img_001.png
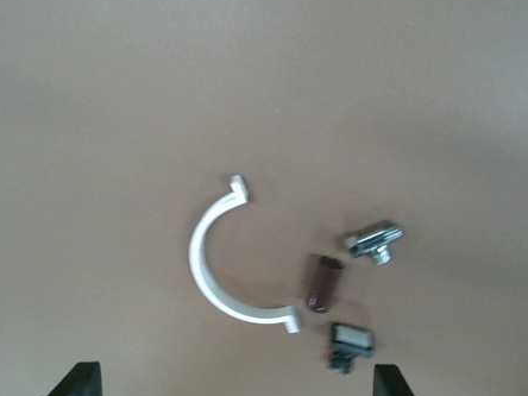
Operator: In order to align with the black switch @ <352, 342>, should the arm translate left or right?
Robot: right
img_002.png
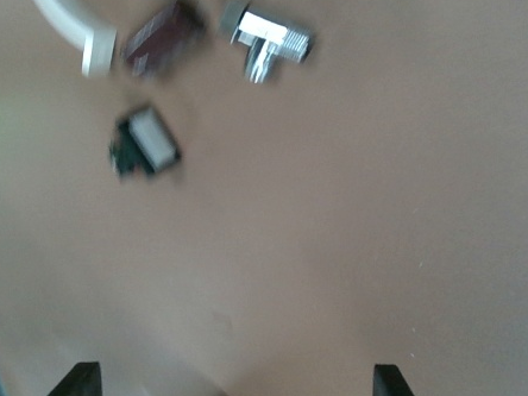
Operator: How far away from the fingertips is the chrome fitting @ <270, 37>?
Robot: 20.6 cm
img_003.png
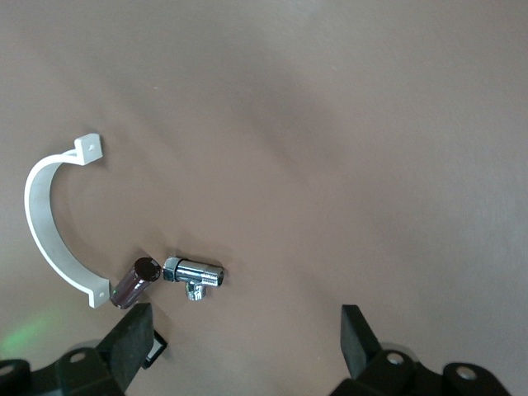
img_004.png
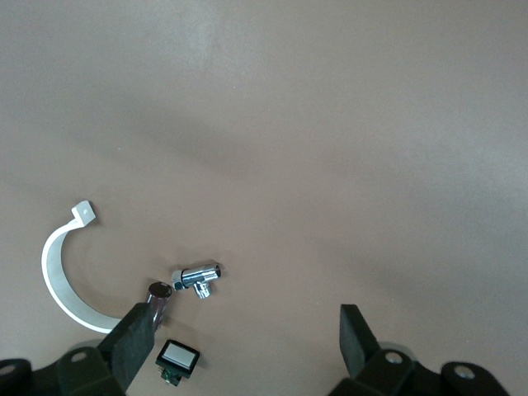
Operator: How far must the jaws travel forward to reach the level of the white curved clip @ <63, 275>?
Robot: 26.6 cm
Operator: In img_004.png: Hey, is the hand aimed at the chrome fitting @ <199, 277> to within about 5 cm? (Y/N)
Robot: N
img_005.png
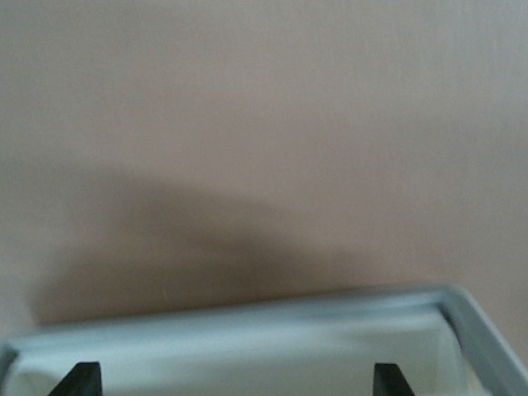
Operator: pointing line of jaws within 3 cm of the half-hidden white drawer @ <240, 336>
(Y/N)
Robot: Y
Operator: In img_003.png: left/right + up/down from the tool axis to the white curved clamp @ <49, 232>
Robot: 24.4 cm left; 0.8 cm up
